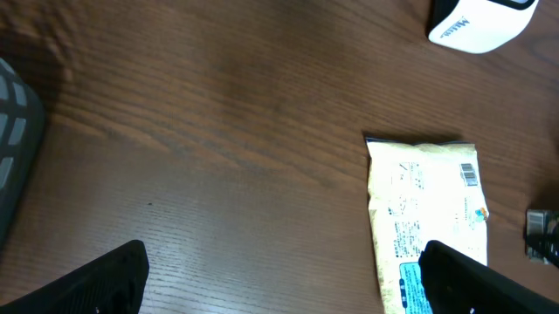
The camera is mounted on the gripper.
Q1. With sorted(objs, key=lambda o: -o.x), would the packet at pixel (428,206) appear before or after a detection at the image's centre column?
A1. Before

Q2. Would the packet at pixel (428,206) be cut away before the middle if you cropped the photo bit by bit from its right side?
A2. Yes

